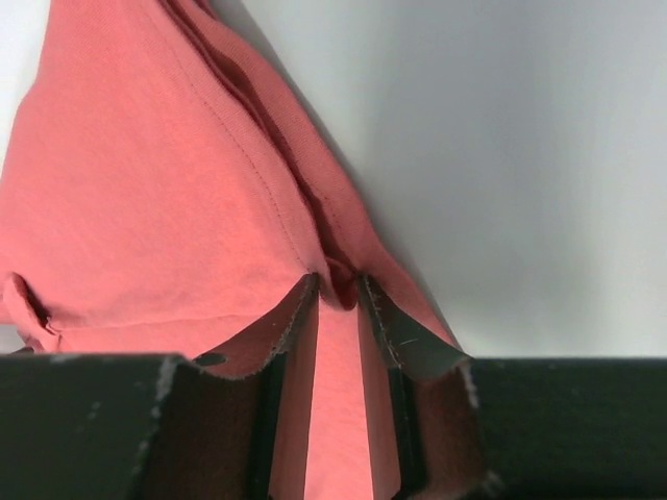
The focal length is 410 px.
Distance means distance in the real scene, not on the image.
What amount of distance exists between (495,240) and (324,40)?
0.248 ft

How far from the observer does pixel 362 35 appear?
0.109 metres

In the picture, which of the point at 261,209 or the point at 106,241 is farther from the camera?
the point at 106,241

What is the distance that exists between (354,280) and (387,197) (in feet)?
0.112

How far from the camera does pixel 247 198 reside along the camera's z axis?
15.1 cm

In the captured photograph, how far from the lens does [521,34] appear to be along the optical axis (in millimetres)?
89

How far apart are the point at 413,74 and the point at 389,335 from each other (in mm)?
68

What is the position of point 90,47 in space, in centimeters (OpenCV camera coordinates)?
(-8.9, -7.4, 14.5)

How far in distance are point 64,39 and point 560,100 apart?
0.550ft

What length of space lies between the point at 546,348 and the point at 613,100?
7.6cm

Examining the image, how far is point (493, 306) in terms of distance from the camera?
13.1 cm

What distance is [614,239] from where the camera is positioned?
0.102 m

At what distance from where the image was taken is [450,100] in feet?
0.343

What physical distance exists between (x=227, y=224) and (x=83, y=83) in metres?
0.078

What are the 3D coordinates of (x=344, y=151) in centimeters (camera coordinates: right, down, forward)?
(0.2, -3.2, 13.0)

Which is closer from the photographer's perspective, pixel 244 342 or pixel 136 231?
pixel 244 342

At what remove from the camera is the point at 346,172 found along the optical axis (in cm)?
13.3

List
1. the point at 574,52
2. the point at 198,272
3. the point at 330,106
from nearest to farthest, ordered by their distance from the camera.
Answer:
the point at 574,52, the point at 330,106, the point at 198,272

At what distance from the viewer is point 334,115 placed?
12.5 cm

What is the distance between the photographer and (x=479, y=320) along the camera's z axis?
0.137m

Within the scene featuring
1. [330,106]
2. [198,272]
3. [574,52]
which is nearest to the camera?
[574,52]

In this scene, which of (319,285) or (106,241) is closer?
(319,285)

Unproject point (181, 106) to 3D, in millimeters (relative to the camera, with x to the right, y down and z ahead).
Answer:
(-54, -51, 141)
